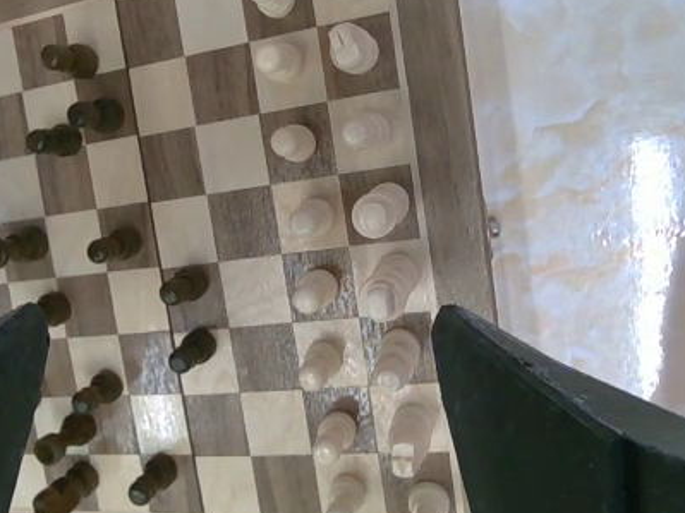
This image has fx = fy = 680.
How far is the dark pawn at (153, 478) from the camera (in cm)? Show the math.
True span ≈ 2.8 cm
Opposite edges: (131, 501), (172, 460)
Apparent span = √((172 − 131)² + (501 − 460)²) = 58 px
Depth = focal length × true span / apparent span = 680 × 2.8 / 58 = 32.8 cm
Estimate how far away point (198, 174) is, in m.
0.301
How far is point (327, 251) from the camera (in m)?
0.288
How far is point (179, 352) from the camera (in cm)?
29.0
